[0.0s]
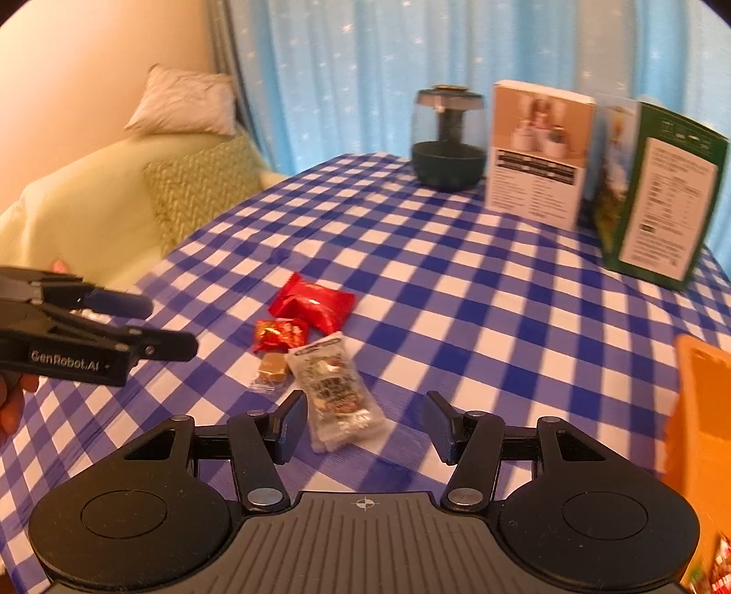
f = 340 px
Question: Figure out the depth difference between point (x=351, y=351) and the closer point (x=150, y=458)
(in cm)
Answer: 20.4 cm

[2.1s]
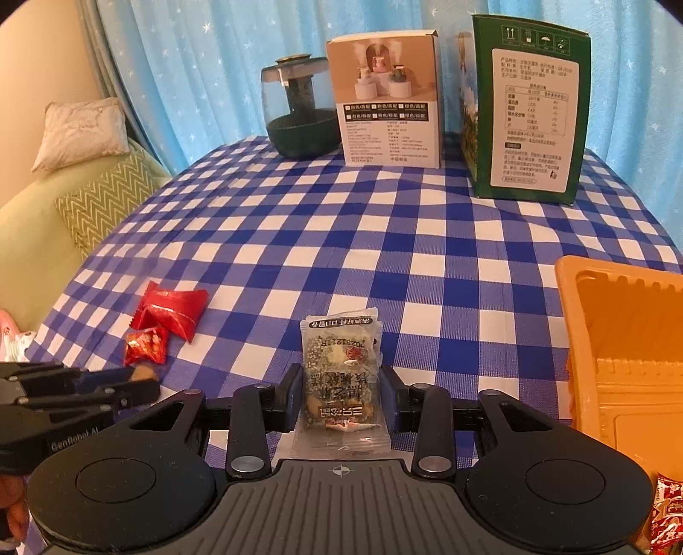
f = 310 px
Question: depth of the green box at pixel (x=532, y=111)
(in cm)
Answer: 23.5 cm

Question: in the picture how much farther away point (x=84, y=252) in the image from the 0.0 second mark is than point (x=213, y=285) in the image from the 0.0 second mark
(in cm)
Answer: 57.0 cm

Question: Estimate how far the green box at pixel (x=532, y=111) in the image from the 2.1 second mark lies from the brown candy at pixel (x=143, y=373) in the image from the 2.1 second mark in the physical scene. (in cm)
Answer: 41.6 cm

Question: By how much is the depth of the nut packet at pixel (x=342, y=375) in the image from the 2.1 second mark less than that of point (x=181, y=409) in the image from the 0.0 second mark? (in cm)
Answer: 9.8 cm

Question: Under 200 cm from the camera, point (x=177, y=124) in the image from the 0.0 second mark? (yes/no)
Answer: yes

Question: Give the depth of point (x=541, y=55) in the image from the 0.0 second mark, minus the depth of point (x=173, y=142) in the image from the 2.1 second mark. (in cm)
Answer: -59.5 cm

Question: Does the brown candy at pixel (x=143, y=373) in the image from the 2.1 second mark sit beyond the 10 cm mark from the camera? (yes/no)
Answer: yes

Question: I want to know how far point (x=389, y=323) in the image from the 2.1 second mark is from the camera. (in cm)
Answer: 22.6 cm

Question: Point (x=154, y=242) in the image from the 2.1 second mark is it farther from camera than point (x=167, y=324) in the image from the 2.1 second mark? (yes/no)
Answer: yes

